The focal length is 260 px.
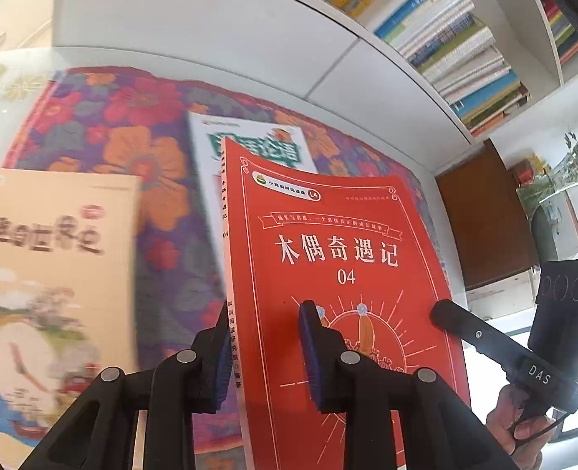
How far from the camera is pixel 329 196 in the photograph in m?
0.185

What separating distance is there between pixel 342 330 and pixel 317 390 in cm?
6.9

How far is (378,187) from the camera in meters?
0.213

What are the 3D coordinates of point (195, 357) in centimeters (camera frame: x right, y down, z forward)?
(-3.1, 4.1, 7.6)

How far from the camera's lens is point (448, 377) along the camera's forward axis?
0.135m

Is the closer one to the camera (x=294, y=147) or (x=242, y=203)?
(x=242, y=203)

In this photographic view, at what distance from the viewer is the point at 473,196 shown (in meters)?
0.607

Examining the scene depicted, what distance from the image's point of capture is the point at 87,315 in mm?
117

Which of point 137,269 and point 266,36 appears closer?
point 137,269

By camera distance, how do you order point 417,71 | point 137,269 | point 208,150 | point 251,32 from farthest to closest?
point 417,71 > point 251,32 > point 208,150 > point 137,269

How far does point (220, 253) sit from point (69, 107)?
25.5 cm

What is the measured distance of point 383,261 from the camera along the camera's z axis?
0.571 ft

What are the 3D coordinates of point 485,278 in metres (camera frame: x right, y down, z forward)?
(0.540, 0.112, 0.541)

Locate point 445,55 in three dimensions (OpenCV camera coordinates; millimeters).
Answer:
(348, -388, 375)

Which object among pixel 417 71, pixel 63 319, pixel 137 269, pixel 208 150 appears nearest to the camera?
pixel 63 319

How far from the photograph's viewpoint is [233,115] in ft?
1.034

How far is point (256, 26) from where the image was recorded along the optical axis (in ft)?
0.979

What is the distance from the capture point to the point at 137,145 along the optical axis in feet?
0.726

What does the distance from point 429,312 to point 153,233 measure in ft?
0.774

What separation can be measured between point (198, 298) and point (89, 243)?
0.105 m

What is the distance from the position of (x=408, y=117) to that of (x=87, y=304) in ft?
2.117

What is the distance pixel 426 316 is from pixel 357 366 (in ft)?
0.376

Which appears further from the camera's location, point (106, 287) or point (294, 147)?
point (294, 147)
